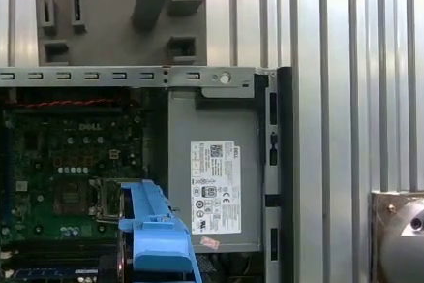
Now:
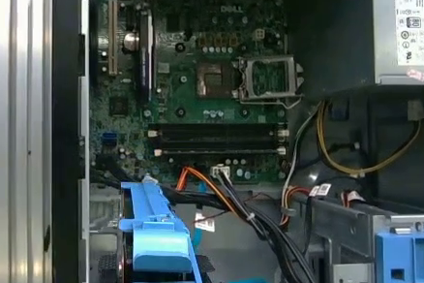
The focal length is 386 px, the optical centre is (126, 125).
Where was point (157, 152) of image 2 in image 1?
[8, 273]
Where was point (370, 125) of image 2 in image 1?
hidden
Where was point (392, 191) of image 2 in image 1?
out of view
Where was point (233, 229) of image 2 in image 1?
out of view
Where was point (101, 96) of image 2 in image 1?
out of view
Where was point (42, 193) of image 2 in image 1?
out of view
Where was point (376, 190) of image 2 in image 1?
out of view
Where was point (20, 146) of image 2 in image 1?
out of view
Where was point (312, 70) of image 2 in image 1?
hidden
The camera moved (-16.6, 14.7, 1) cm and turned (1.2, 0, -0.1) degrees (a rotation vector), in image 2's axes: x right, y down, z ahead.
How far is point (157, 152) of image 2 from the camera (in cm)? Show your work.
Same point in image 1: (8, 273)
Lens distortion: small
With the camera's turn undone = (8, 273) rotated by (-1.2, 0, 0.1) degrees = (7, 282)
Parallax in x = 7 - 157 = -150 px
Pixels from centre = 7 - 126 = -119 px
Depth = (focal length * move right - pixels from centre * move ahead) / parallax = (386 * (-16.6) - (-119) * 1) / (-150) = (-6407.6 - (-119)) / (-150) = -6288.6 / (-150) = 41.9 cm
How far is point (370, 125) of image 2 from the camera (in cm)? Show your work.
Same point in image 1: hidden, so can't triangulate
Depth: about 45.6 cm
